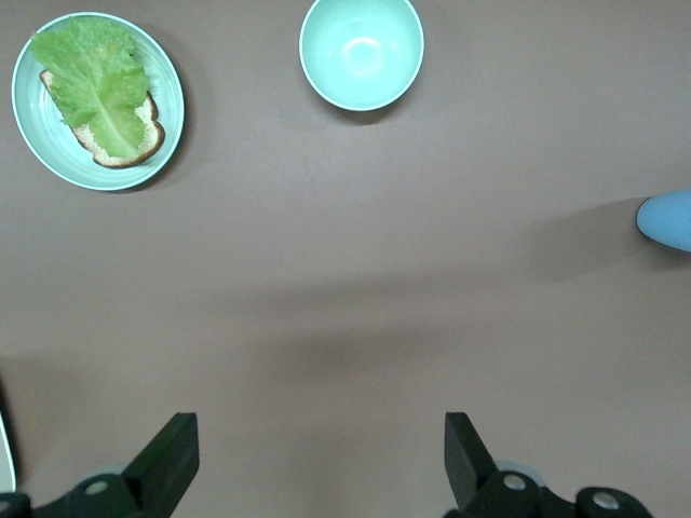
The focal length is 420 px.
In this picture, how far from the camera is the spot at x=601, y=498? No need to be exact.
I'd say 96 millimeters.

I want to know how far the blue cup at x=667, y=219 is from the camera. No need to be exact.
The depth is 475 millimeters.

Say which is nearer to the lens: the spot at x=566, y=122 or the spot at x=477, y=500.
The spot at x=477, y=500 is closer.

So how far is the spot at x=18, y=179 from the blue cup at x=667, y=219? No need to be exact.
Straight line: 788 millimeters.

